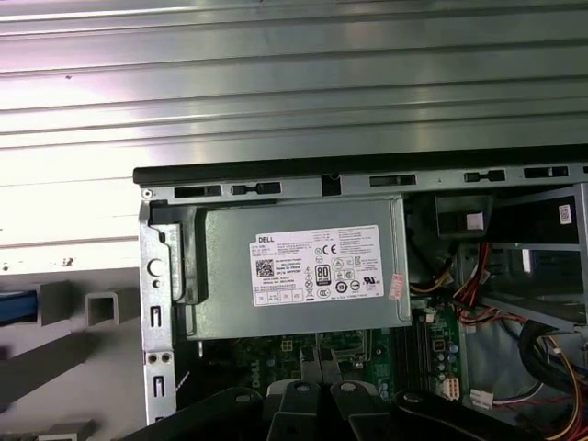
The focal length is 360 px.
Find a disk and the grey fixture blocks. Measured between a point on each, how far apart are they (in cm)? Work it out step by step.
Disk: at (16, 309), depth ≈ 30.3 cm
Grey fixture blocks: at (102, 309), depth ≈ 34.0 cm
Gap across the image ≈ 5.4 cm
Depth gap = 34.0 - 30.3 = 3.7 cm
Straight-line distance = √(gap across the image² + depth gap²) = √(5.4² + 3.7²) = 6.5 cm
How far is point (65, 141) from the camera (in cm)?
37.7
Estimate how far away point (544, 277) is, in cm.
36.0
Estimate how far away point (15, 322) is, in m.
0.305
